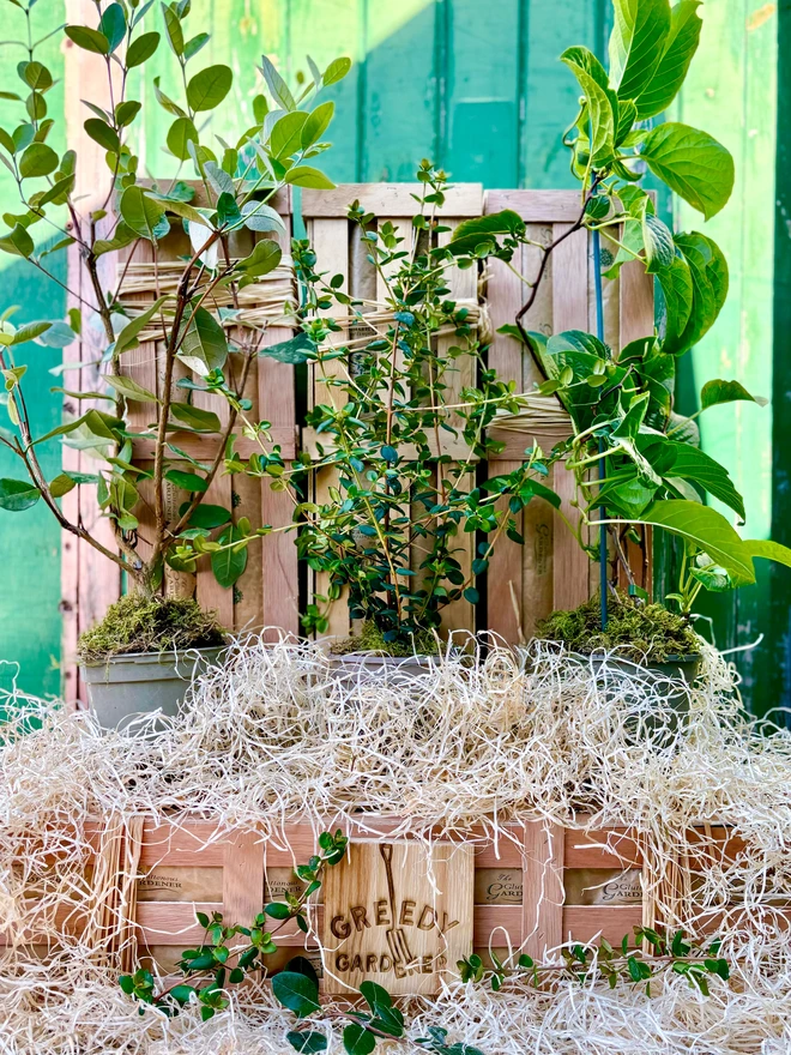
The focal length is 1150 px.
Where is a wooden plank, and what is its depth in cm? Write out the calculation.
Position in the image: (388, 199)
Edge pixels: (302, 202), (482, 199)
Span in the image = √((482 - 302)² + (202 - 199)²) = 180 px
Actual span ≈ 15.9 cm
Distance = focal length · actual span / span in the image = 1150 · 15.9 / 180 = 101.6 cm
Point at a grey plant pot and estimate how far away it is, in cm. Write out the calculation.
Position in the image: (143, 682)
Edge pixels: (88, 699), (224, 650)
Span in the image = √((224 - 88)² + (699 - 650)²) = 145 px
Actual span ≈ 11.1 cm
Distance = focal length · actual span / span in the image = 1150 · 11.1 / 145 = 88.0 cm
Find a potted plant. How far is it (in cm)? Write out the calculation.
Position in the image: (400, 438)
Edge pixels: (397, 657), (426, 161)
Span in the image = √((426 - 397)² + (657 - 161)²) = 497 px
Actual span ≈ 41.1 cm
Distance = focal length · actual span / span in the image = 1150 · 41.1 / 497 = 95.1 cm
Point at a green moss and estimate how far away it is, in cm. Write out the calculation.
Position in the image: (622, 630)
Edge pixels: (538, 624), (696, 637)
Span in the image = √((696 - 538)² + (637 - 624)²) = 159 px
Actual span ≈ 12.5 cm
Distance = focal length · actual span / span in the image = 1150 · 12.5 / 159 = 90.4 cm
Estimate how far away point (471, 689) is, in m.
0.84
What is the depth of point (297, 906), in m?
0.78
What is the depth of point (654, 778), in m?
0.80
